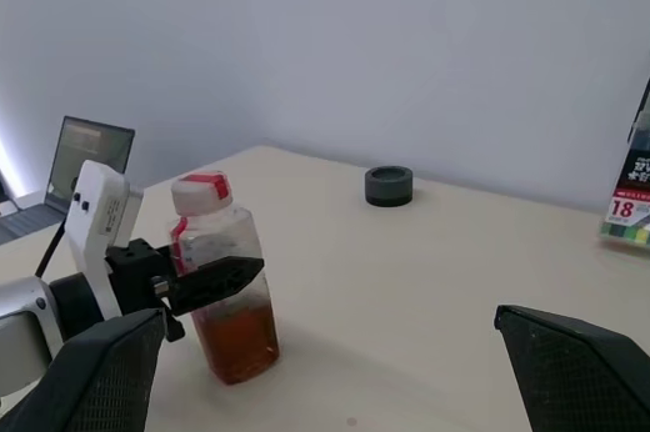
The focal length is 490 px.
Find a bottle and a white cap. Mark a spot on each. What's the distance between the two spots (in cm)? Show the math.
Bottle: pixel (215, 227), depth ≈ 31.9 cm
White cap: pixel (198, 192), depth ≈ 31.2 cm
Difference across the image ≈ 2.4 cm
Depth difference = 31.9 − 31.2 = 0.7 cm
Total distance = √(difference across the image² + depth difference²) = √(2.4² + 0.7²) = 2.5 cm
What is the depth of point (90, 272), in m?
0.266
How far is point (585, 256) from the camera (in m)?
0.483
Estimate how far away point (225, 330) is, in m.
0.357
